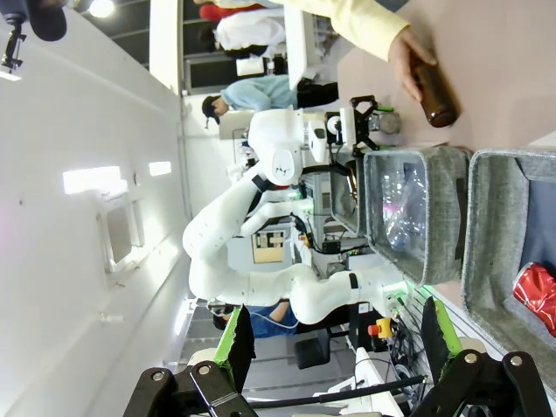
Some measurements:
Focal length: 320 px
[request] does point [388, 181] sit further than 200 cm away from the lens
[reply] no
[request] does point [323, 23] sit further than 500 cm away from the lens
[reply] no
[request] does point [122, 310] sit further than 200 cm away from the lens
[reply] yes
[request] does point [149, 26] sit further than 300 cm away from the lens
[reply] yes
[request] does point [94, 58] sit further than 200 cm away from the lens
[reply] yes
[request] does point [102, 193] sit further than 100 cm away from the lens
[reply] yes
